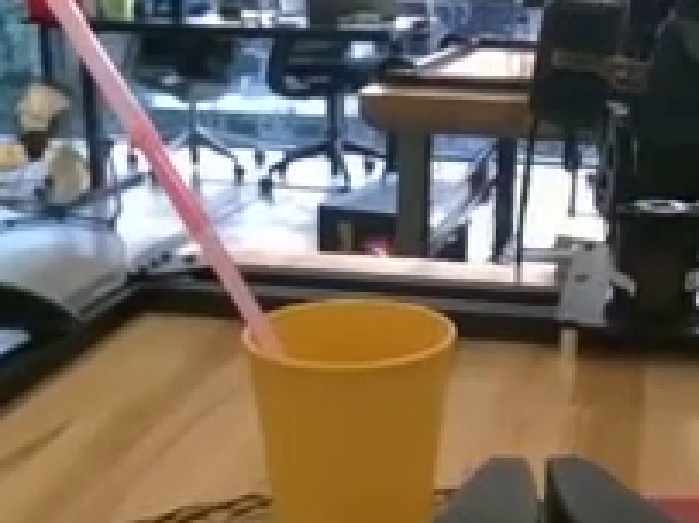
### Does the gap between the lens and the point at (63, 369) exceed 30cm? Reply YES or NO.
YES

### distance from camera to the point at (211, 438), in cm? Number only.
60.3

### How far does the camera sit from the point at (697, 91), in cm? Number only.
54.2

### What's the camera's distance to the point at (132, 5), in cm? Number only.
473.1

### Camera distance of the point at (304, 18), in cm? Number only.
442.3

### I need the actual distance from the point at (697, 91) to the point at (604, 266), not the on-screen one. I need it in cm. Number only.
23.1

